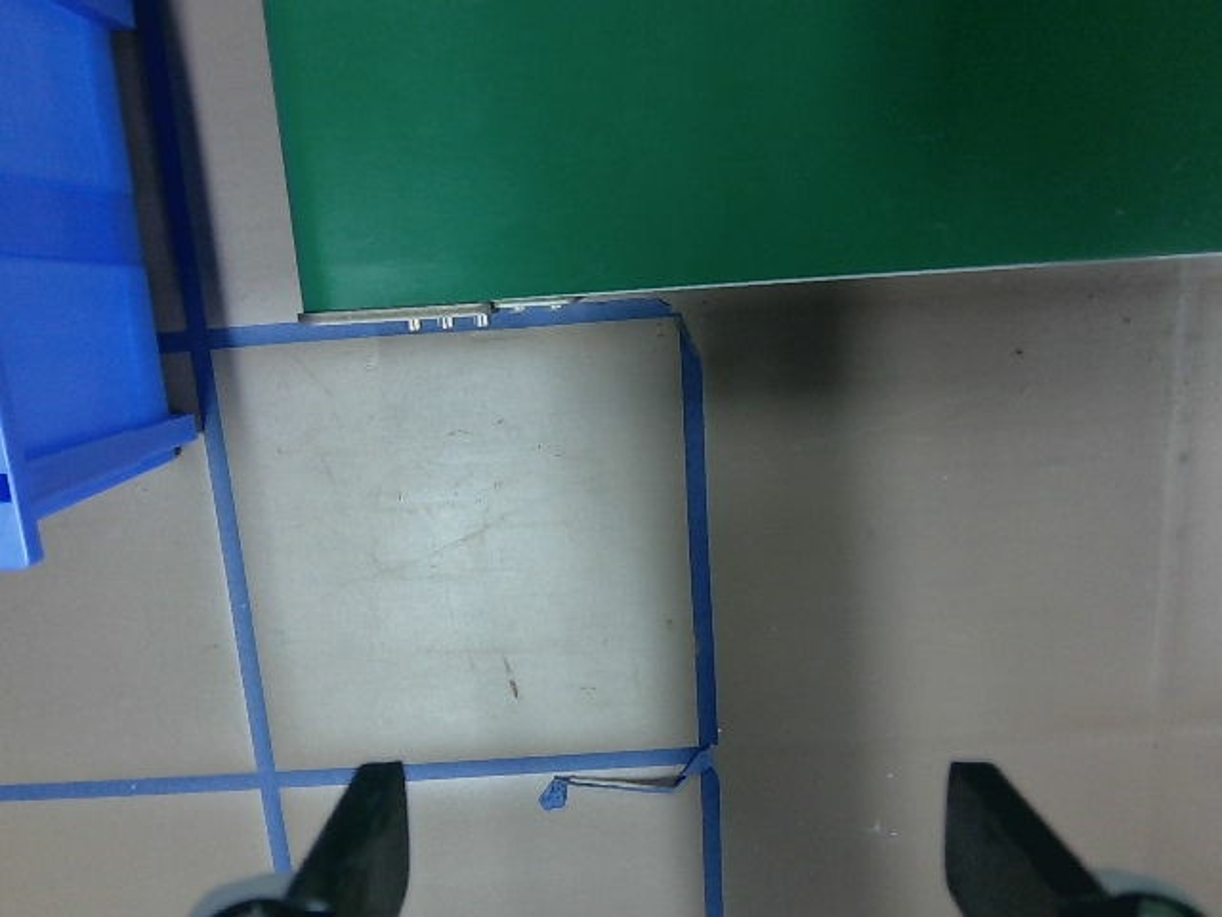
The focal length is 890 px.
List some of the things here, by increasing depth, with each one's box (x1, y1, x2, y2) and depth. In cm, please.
green board: [265, 0, 1222, 311]; 35.2 cm
blue plastic bin: [0, 0, 195, 569]; 36.8 cm
blue tape: [136, 0, 290, 873]; 40.6 cm
blue tape: [680, 321, 720, 747]; 43.9 cm
blue tape: [407, 747, 699, 781]; 47.9 cm
blue tape: [275, 768, 355, 789]; 48.3 cm
blue tape: [538, 747, 714, 812]; 48.4 cm
blue tape: [0, 774, 260, 802]; 48.4 cm
blue tape: [701, 768, 724, 917]; 49.2 cm

